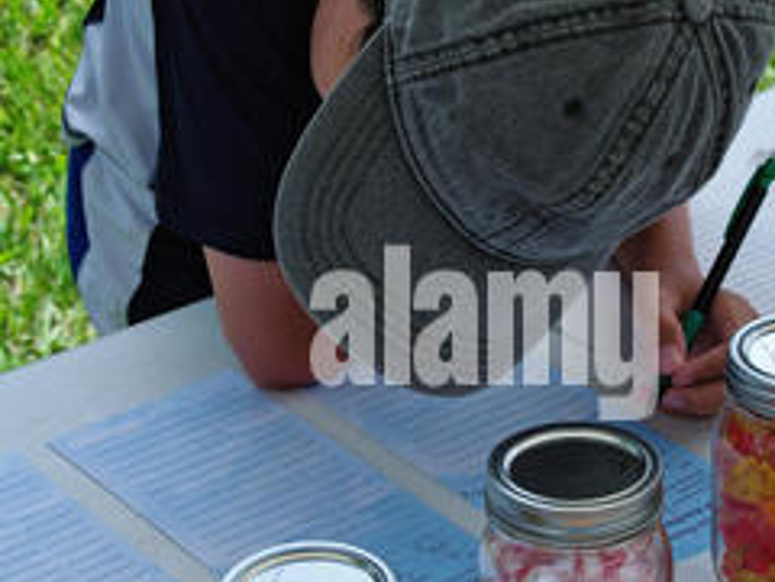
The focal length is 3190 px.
From the camera, how far is the pen near <728, 250>?
(A) 0.79 metres
(B) 1.50 metres
=> B
Depth of the gray baseball cap from the viewer?
(A) 2.72 metres
(B) 1.26 metres
=> B
